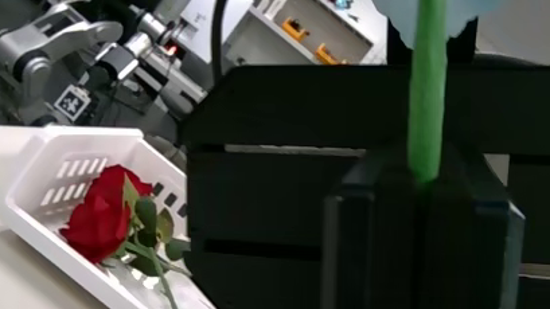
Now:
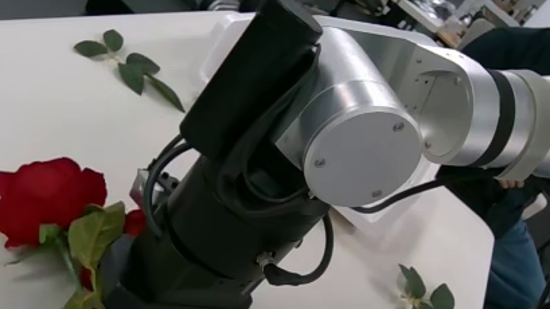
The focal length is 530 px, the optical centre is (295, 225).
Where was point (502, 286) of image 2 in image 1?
out of view
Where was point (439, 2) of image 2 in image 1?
hidden
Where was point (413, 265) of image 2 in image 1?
out of view
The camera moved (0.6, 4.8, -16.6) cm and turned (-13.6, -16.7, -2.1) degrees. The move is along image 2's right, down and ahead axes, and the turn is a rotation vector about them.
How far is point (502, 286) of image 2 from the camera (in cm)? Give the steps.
Same point in image 1: out of view, so can't triangulate
Depth by eye ≈ 154.3 cm
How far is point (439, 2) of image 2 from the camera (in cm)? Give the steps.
Same point in image 1: hidden, so can't triangulate
Depth by eye ≈ 282.7 cm
